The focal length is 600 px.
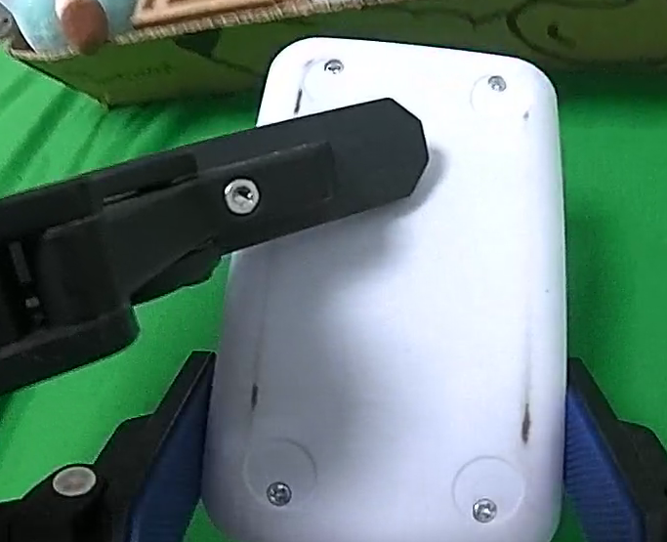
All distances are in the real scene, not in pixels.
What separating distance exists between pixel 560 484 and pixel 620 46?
0.152 meters

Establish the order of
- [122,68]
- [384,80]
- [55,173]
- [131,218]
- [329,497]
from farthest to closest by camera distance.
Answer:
[55,173], [122,68], [384,80], [329,497], [131,218]

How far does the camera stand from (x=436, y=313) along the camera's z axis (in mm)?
112

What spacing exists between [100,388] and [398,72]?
0.612ft

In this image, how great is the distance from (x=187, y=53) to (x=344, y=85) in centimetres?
14.6

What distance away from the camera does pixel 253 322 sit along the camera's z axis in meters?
0.115

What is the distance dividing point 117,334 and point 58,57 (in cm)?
25.3

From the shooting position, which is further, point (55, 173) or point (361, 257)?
point (55, 173)

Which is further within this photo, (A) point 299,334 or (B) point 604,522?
(A) point 299,334

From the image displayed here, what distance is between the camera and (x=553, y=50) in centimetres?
19.5

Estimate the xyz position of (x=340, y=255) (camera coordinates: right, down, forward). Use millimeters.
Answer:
(1, -3, 117)

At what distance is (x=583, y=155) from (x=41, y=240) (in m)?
0.177

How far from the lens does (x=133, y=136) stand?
31.4cm

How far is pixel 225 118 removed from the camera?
0.285 meters

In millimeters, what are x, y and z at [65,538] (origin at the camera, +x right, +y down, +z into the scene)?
(-37, 37, 71)

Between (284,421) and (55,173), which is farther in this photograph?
(55,173)

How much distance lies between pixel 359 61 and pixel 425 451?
0.084m

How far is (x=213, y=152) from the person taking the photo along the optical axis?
8.9cm

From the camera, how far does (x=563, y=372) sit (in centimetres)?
10.7

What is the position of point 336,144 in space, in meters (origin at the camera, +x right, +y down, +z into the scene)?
(0.000, -0.022, 0.101)

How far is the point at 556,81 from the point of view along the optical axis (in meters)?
0.209

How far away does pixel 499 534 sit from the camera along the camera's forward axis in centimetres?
9.8

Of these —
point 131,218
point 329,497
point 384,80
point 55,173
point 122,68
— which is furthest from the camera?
point 55,173
